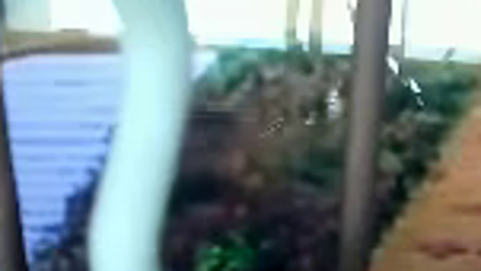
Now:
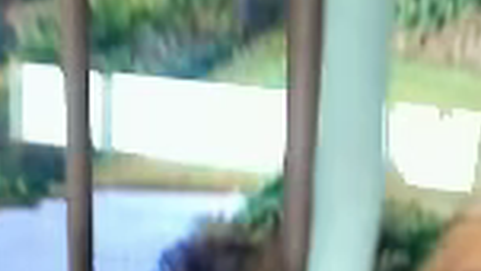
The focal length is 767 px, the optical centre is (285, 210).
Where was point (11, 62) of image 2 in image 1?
out of view
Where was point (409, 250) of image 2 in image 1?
[439, 106]
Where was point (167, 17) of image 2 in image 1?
out of view
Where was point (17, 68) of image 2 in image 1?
out of view
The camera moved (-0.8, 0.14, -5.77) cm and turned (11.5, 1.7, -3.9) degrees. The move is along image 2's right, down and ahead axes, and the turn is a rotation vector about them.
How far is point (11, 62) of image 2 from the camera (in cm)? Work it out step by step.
Match in image 1: out of view, so can't triangulate
Depth by eye ≈ 21.9 cm
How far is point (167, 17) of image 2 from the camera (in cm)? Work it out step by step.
Match in image 1: out of view, so can't triangulate
Depth by eye ≈ 21.4 cm
